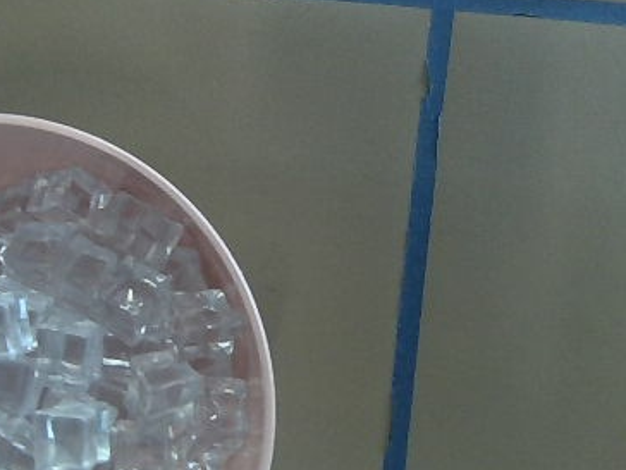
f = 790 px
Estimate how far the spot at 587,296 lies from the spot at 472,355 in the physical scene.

6 centimetres

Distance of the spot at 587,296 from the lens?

36 centimetres

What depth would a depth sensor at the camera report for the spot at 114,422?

31 centimetres

